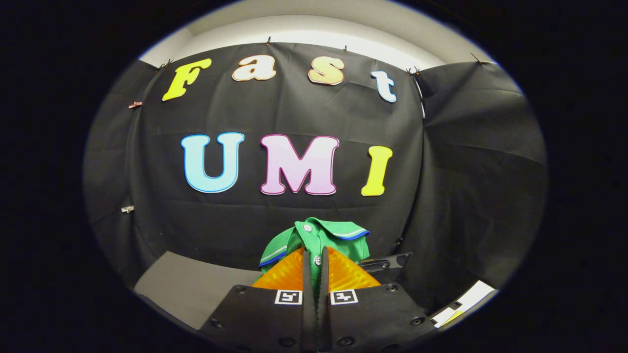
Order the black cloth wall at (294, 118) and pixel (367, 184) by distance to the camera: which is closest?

The black cloth wall at (294, 118) is nearer.

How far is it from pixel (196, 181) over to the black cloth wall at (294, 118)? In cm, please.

Around 57.9 cm.

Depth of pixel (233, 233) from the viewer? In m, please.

The depth is 0.692 m.

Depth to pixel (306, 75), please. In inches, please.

25.6 in from the camera.

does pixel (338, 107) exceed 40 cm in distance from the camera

Yes.

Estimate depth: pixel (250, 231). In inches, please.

Depth: 28.0 in.

